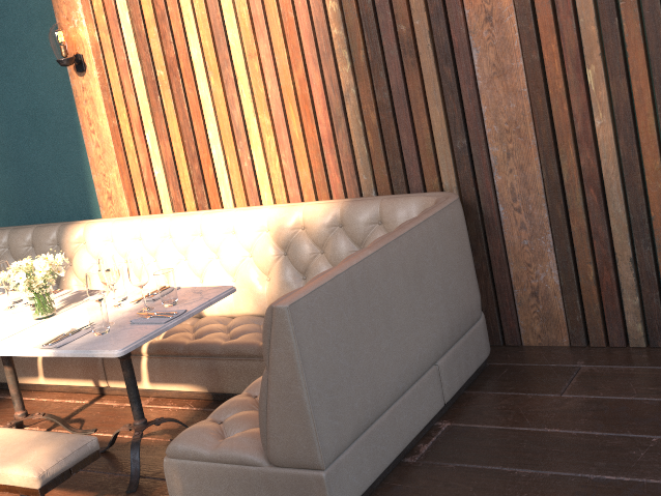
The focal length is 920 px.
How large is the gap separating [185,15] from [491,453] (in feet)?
9.81

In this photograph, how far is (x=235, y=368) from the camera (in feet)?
15.3

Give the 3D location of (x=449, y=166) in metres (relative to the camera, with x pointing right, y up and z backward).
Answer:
(0.60, 0.41, -4.61)

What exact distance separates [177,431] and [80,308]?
0.76m

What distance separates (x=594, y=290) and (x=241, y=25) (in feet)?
7.70

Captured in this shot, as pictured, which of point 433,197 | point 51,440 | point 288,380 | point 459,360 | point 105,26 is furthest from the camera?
point 105,26

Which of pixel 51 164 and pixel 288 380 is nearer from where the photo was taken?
pixel 288 380

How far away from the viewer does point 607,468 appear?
3.39 m

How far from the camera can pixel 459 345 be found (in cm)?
424

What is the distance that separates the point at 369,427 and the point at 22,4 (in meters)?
3.91

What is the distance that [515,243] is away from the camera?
15.0ft

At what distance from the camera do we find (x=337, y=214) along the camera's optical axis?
4825mm

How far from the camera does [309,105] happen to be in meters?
4.93

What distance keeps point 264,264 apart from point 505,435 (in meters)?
1.77

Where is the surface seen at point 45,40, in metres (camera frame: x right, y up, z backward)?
(-1.85, 1.34, -5.91)

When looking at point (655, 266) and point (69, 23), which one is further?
point (69, 23)

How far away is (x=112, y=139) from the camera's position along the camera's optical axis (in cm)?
576

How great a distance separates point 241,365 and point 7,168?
279 cm

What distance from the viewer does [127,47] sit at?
5.48m

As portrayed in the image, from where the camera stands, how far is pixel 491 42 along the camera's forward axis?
4306 millimetres

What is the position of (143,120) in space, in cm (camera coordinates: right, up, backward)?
(-114, 78, -558)

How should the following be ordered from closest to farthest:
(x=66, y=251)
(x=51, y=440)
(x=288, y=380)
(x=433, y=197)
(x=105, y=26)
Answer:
(x=288, y=380) < (x=51, y=440) < (x=433, y=197) < (x=105, y=26) < (x=66, y=251)

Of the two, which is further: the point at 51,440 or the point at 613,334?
the point at 613,334
